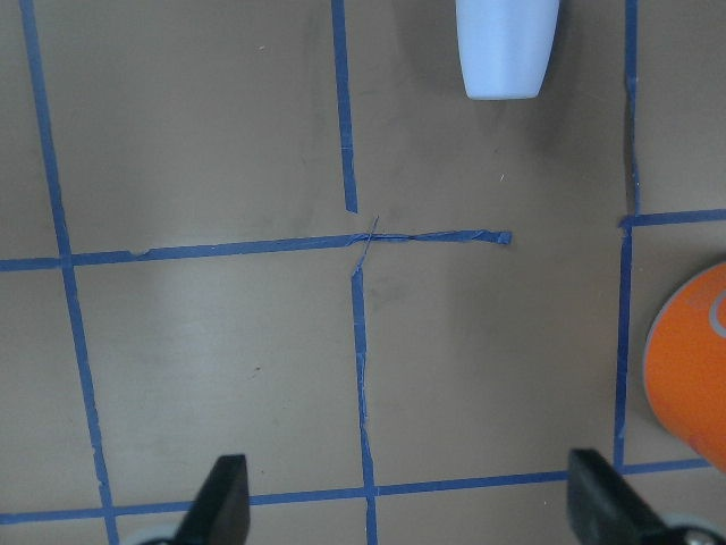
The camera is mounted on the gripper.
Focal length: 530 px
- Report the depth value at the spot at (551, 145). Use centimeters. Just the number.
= 43.6
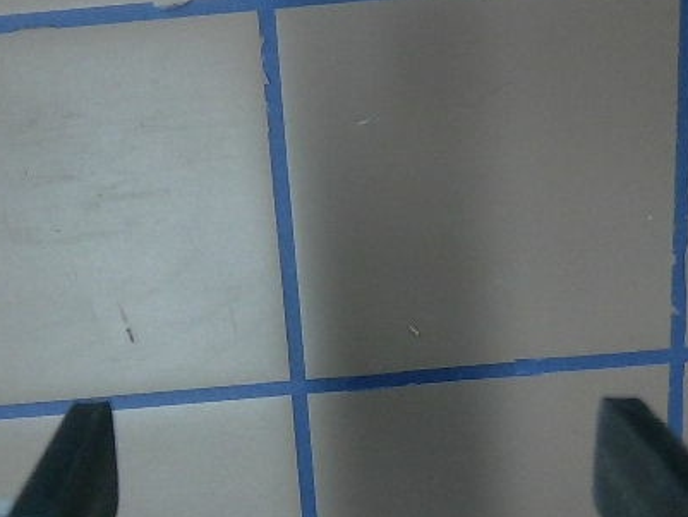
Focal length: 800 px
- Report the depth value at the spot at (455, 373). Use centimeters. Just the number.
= 51.6
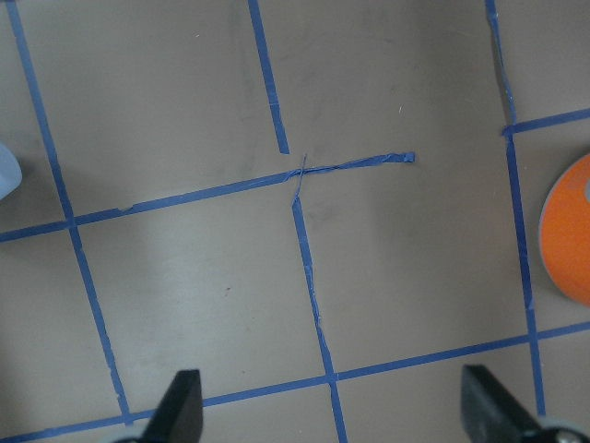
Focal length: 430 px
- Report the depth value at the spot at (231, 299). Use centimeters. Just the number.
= 47.3
